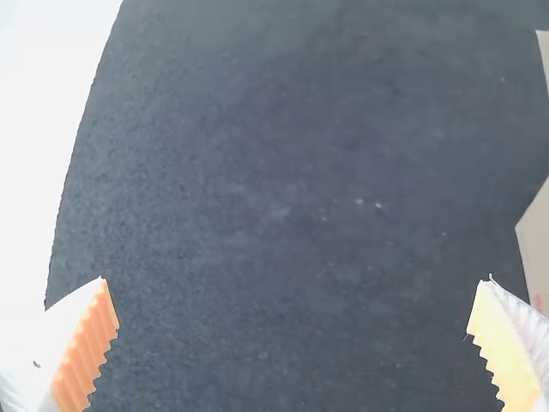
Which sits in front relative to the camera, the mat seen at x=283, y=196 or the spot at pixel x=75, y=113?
Looks like the mat seen at x=283, y=196.
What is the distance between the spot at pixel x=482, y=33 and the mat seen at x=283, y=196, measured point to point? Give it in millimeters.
Around 367 millimeters, point to point.
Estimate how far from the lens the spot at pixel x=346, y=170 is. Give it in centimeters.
It's about 42.9 centimeters away.
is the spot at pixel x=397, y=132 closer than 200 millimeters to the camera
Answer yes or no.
No
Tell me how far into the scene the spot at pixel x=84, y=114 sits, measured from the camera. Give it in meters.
About 0.478 meters.
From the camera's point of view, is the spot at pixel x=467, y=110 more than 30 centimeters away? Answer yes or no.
Yes
